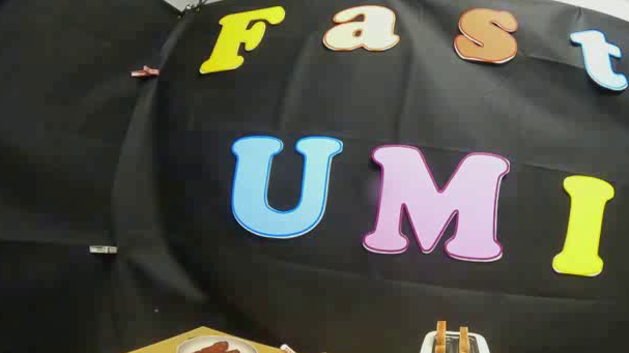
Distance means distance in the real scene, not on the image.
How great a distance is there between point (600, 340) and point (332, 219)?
809mm

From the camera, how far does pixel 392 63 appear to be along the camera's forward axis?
89.5cm

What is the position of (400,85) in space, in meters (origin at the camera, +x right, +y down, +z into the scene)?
(0.214, -0.287, 0.869)

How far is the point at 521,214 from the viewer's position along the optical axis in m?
0.687

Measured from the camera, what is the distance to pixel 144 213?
42.95 inches

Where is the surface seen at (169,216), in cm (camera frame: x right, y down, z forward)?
(-49.1, 12.7, 105.7)

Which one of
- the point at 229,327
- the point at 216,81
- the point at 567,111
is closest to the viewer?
the point at 567,111

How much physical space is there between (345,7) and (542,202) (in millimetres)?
918

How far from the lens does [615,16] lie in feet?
2.365

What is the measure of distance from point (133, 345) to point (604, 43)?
1.992m

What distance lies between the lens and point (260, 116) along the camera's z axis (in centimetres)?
98.8

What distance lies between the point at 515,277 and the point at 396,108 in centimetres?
57.5

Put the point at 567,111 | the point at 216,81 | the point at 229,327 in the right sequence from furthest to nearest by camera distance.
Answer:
the point at 216,81, the point at 229,327, the point at 567,111

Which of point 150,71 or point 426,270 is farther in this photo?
point 150,71

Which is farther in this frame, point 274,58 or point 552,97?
point 274,58

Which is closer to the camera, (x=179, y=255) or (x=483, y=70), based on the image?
(x=483, y=70)

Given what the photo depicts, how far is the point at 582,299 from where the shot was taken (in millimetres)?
583

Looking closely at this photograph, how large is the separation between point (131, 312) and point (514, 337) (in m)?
1.236

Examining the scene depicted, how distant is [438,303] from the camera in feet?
2.281

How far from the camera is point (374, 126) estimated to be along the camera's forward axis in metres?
0.859

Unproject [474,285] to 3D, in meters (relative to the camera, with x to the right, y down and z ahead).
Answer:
(0.362, 0.285, 0.679)

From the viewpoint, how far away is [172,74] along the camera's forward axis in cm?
119.2

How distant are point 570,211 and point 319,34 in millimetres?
934
